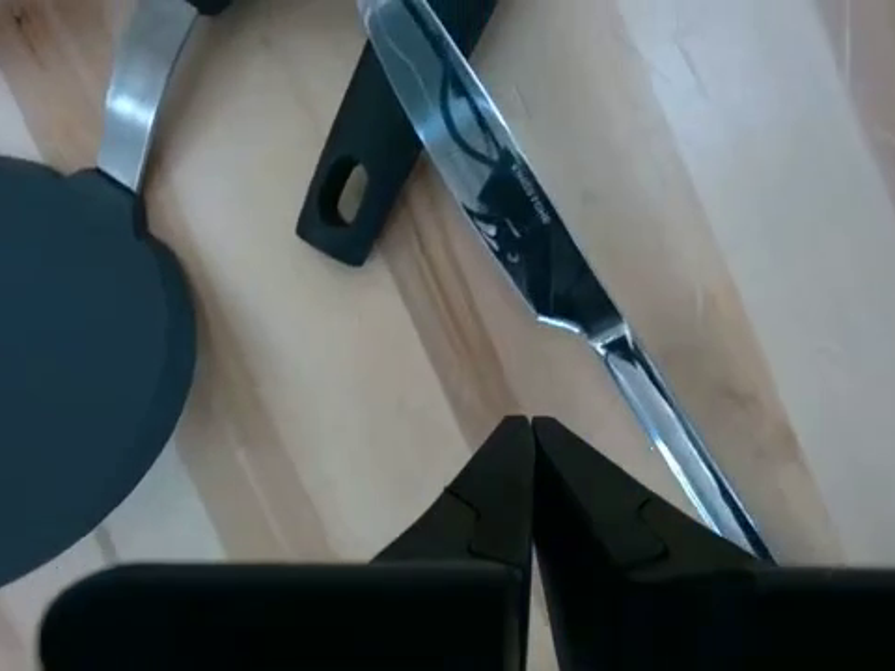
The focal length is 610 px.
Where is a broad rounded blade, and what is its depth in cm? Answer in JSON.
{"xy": [6, 373], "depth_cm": 15.6}
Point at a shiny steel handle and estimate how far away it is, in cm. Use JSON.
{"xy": [677, 437], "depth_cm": 17.2}
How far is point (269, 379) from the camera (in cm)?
19.0
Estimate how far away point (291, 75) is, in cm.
17.7
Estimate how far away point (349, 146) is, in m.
0.160
